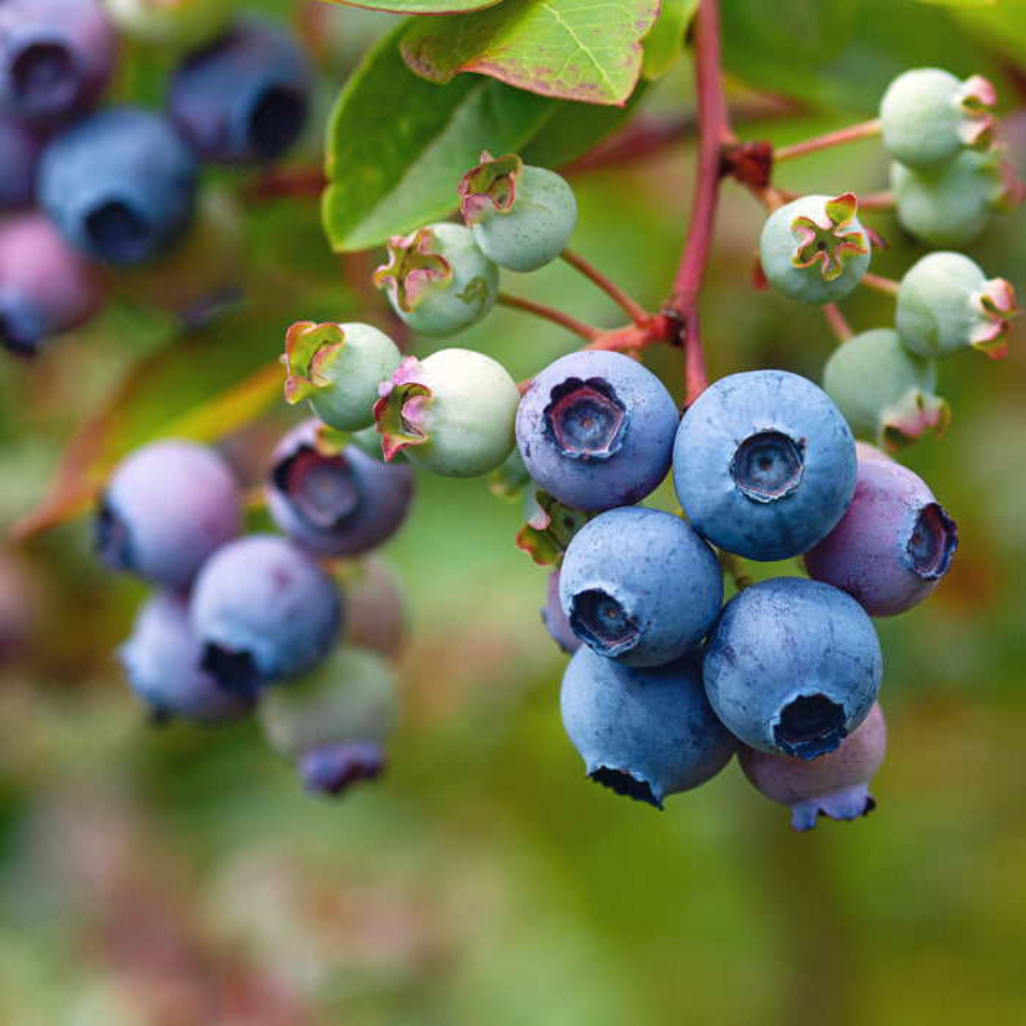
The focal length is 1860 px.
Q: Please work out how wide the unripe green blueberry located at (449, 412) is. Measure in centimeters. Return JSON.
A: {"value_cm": 1.0}
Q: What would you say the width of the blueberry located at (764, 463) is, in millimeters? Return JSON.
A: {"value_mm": 14}
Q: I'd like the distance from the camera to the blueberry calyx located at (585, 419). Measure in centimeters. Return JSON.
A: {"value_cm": 14.2}
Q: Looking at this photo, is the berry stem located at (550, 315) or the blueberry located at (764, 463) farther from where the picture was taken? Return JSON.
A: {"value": "berry stem"}
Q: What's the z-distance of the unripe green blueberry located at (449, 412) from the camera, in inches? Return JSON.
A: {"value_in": 5.8}
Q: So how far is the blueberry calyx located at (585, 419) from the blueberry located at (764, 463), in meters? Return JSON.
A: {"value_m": 0.014}
